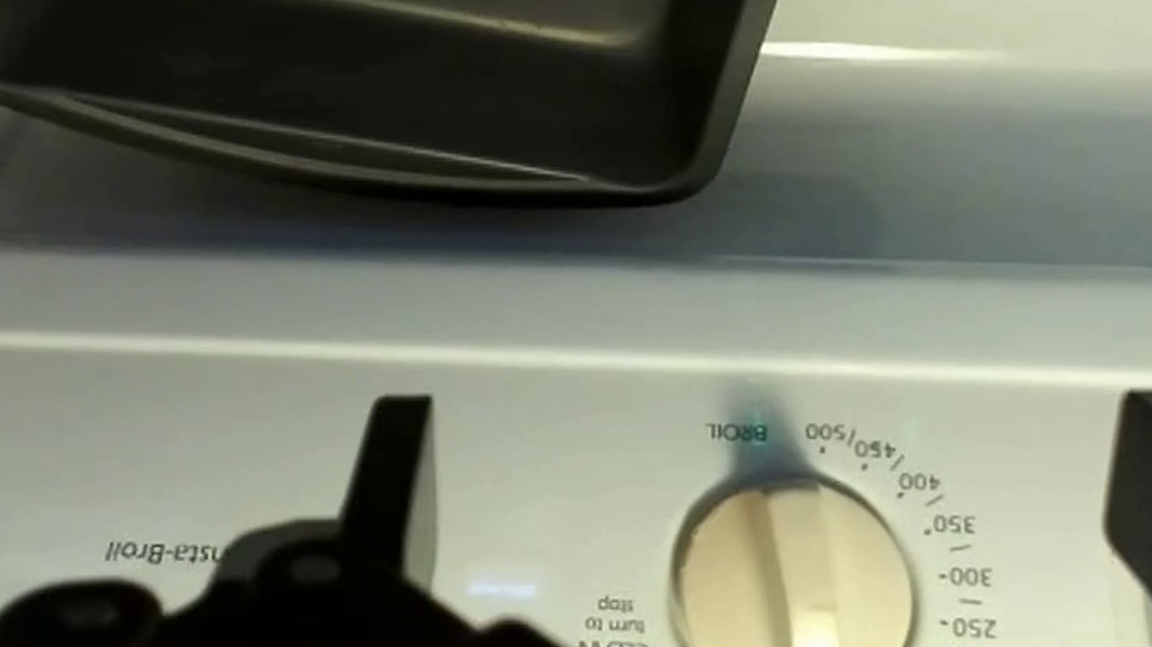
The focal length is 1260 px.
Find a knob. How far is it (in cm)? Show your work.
Pixel: (791, 575)
Endpoints: (674, 593), (911, 593)
Size in the image = 911 - 674 = 237 px
Actual size ≈ 5.1 cm
Depth = focal length × actual size / size in the image = 1260 × 5.1 / 237 = 27.1 cm
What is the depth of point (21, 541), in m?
0.293
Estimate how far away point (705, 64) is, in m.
0.334
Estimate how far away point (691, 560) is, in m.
0.276
